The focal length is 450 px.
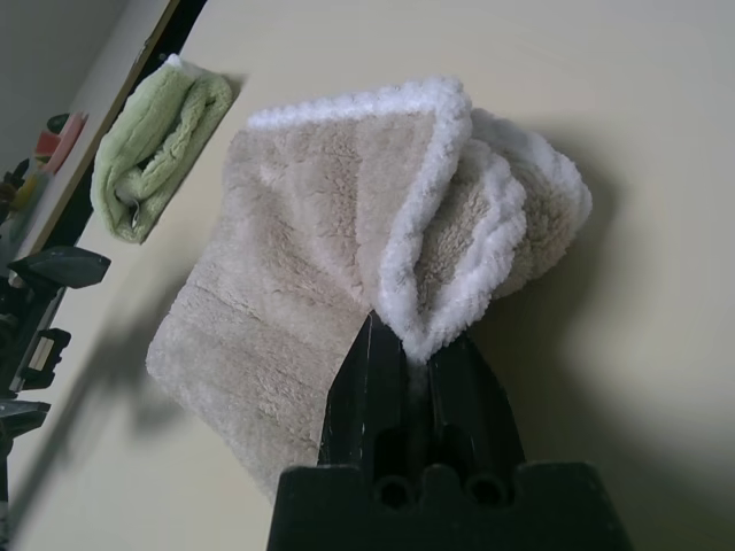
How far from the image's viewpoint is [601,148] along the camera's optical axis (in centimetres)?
12.3

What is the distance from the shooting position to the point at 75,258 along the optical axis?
23.8cm

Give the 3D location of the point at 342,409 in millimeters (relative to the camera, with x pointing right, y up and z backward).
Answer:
(-4, -26, -89)

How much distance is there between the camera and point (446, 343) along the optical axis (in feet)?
0.331

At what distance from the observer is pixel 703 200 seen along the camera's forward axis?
0.101 m

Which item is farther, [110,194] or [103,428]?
[110,194]

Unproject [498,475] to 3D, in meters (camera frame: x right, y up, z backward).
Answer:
(0.021, -0.031, -0.069)

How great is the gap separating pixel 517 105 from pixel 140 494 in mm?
244

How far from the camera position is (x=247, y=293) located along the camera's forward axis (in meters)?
0.158

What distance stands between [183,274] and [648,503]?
27.7 centimetres

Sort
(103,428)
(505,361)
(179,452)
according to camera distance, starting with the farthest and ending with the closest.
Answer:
(103,428), (179,452), (505,361)

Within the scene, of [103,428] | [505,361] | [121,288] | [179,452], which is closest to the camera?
[505,361]

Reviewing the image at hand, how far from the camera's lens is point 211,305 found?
6.55 inches

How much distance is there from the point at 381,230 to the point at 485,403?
56 mm

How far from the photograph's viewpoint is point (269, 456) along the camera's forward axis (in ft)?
0.414

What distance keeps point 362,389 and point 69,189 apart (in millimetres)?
1351

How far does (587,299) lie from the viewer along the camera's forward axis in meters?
0.110

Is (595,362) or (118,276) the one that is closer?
(595,362)

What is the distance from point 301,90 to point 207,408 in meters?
0.214

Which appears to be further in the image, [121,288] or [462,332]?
[121,288]

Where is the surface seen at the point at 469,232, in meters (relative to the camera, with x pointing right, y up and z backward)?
(0.026, 0.011, -0.108)

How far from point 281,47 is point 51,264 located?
227mm

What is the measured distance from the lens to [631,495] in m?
0.089
